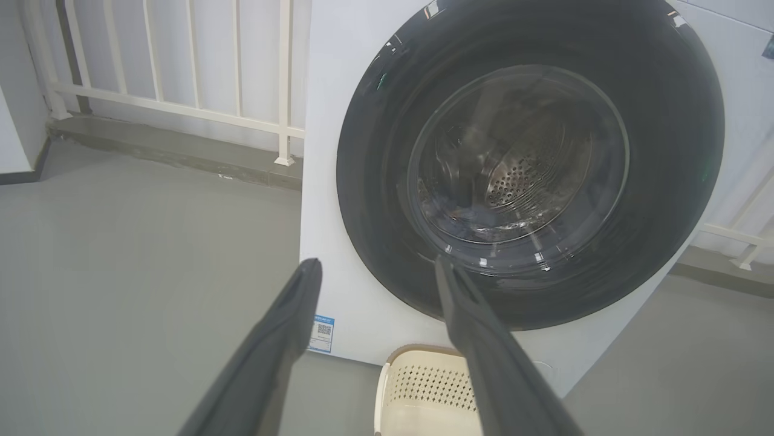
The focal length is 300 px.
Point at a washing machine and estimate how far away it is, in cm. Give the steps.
Location: (514, 146)
Edges: (303, 188), (707, 201)
Span in the image = √((707 − 303)² + (201 − 188)²) = 404 px
True span ≈ 54.6 cm
Distance from the camera = focal length × true span ÷ span in the image = 300 × 54.6 ÷ 404 = 40.5 cm
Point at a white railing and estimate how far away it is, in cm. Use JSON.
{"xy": [81, 89], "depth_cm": 121.5}
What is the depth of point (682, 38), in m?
0.28
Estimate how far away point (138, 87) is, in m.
1.20
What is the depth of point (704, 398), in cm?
74.3
